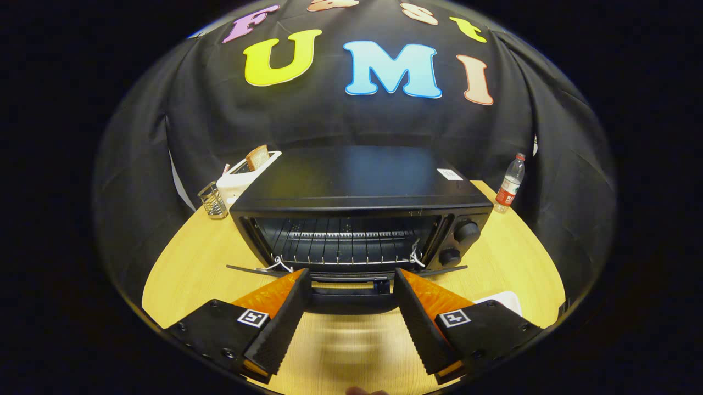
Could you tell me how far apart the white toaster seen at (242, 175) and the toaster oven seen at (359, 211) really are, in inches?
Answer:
10.9 in
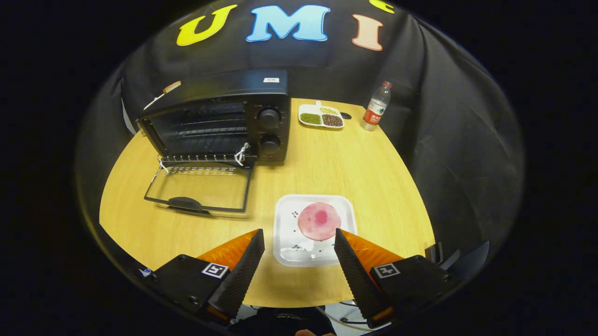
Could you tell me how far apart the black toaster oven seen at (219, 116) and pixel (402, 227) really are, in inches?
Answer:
22.9 in
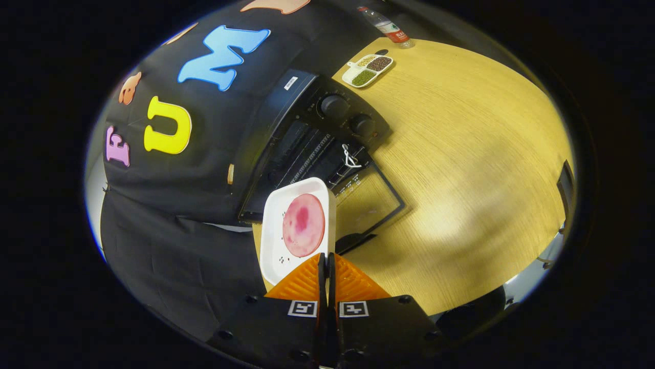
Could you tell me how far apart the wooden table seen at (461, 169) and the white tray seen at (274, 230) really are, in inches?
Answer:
11.5 in
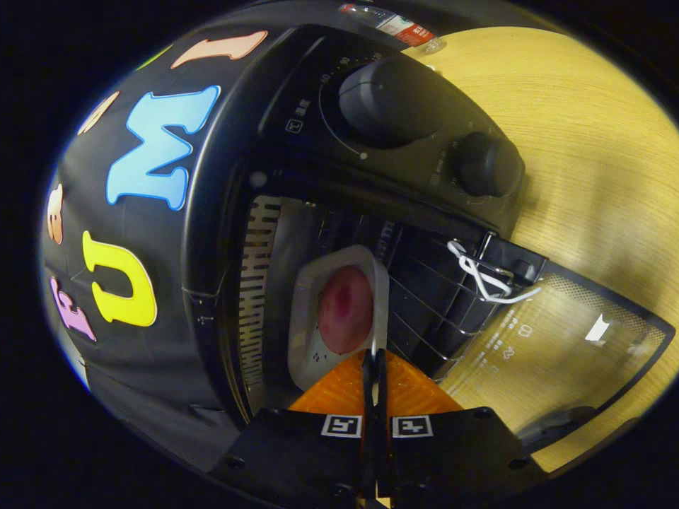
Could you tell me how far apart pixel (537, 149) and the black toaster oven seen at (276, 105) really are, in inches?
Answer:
7.6 in
